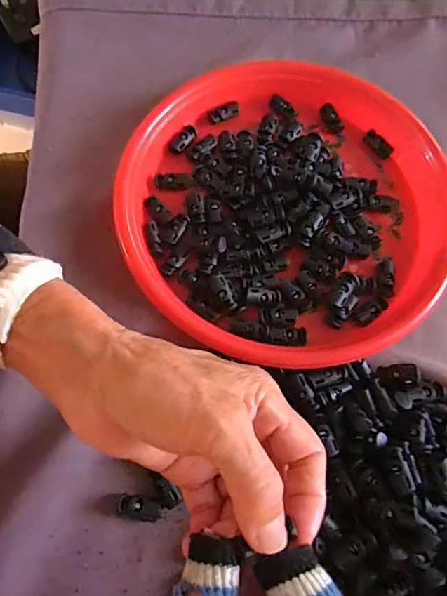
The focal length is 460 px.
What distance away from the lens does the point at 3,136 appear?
817mm

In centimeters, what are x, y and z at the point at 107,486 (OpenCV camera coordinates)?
(-7.5, 12.2, 30.0)

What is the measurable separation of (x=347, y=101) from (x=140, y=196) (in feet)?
0.64

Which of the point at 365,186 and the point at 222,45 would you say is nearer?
the point at 365,186

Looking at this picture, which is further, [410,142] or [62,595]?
[410,142]

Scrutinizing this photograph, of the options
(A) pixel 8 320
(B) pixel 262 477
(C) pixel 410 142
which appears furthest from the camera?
(C) pixel 410 142

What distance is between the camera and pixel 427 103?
0.40m

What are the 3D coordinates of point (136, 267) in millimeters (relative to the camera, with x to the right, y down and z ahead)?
(-62, -22, 329)

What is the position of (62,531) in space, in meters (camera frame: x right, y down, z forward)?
(-0.101, 0.146, 0.291)

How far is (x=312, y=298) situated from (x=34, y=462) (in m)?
0.22

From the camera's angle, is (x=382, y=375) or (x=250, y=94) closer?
(x=382, y=375)

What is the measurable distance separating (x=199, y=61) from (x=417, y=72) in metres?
0.19

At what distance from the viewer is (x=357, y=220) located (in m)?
0.36

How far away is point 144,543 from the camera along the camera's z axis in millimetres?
293

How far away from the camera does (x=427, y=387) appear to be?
31.4cm

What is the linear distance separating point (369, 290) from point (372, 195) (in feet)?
0.26

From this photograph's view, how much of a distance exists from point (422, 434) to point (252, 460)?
0.568 feet

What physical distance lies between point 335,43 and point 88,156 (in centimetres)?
25.1

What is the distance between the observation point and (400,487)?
0.27 metres

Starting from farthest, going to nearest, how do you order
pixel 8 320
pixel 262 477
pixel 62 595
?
pixel 62 595 → pixel 8 320 → pixel 262 477

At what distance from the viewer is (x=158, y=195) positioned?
37.3 cm

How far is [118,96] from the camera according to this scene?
1.349 feet

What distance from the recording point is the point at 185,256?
1.141 ft
